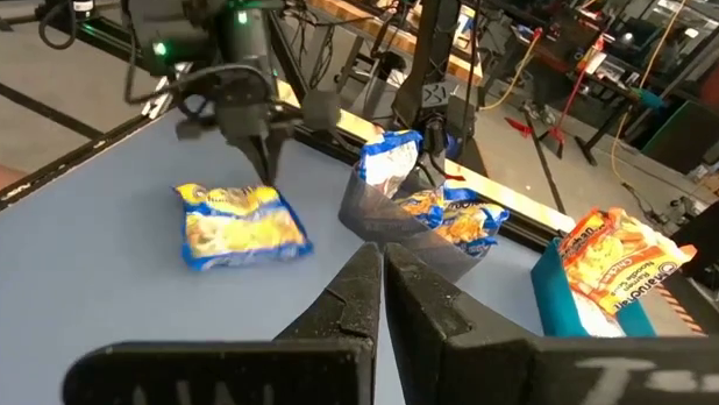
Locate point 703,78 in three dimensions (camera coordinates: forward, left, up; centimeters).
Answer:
(388.1, -347.5, 125.2)

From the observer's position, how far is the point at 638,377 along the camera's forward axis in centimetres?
3.6

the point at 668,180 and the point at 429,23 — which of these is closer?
the point at 429,23

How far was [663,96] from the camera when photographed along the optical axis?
394.1 cm

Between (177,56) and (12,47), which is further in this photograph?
(12,47)

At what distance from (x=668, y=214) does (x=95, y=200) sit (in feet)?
14.477

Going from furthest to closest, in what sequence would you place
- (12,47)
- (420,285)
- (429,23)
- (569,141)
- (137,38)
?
(569,141) > (12,47) > (429,23) > (137,38) > (420,285)

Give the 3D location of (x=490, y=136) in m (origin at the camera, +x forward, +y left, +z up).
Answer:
(3.344, -1.144, 0.576)

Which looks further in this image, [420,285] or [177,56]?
[177,56]

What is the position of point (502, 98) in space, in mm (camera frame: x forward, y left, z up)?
(3985, -1487, 1088)

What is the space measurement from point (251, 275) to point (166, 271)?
81 mm

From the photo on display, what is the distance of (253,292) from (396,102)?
0.358 meters

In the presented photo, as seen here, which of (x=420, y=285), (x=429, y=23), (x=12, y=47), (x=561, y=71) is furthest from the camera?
(x=561, y=71)

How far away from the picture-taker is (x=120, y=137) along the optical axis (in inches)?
18.37

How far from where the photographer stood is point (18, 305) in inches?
11.35

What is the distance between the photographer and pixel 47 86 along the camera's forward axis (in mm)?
1698

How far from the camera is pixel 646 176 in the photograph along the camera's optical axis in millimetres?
4147

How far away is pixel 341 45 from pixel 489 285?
8.280 ft

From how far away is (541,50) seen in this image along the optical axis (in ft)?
11.590

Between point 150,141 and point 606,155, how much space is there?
4.688m

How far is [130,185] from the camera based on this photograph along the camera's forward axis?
418 millimetres

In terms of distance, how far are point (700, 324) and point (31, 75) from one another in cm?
389.3

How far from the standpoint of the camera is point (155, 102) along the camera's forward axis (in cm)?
52.8
